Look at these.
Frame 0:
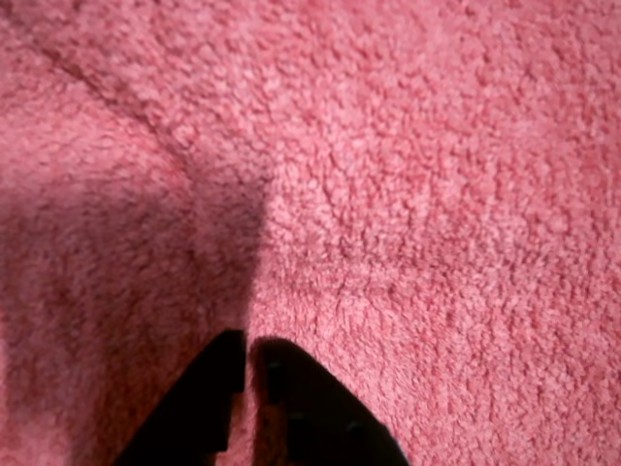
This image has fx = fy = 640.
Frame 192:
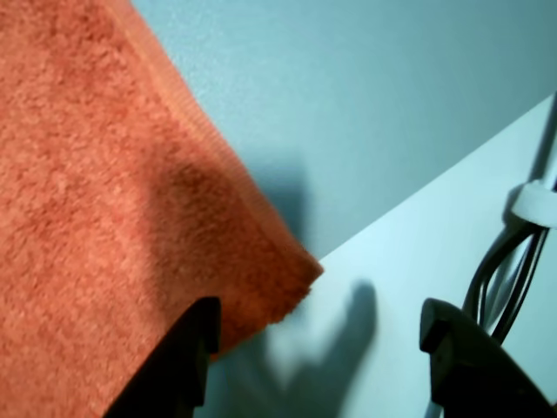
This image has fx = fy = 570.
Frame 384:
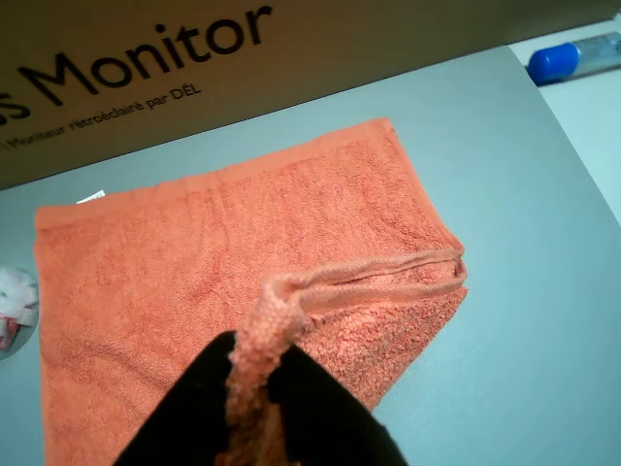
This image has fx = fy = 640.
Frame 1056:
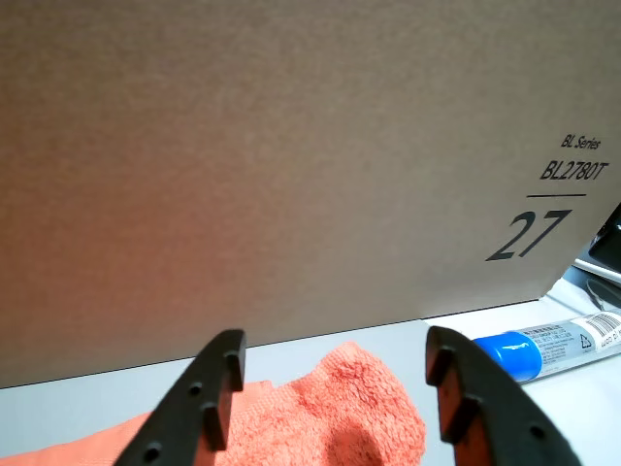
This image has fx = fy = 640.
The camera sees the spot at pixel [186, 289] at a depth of 200 mm.
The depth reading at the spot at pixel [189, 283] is 198 mm.
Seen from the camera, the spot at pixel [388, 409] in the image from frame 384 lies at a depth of 239 mm.
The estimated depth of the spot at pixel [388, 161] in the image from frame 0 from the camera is 127 mm.
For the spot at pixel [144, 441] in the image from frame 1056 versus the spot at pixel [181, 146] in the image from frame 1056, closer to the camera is the spot at pixel [144, 441] in the image from frame 1056.
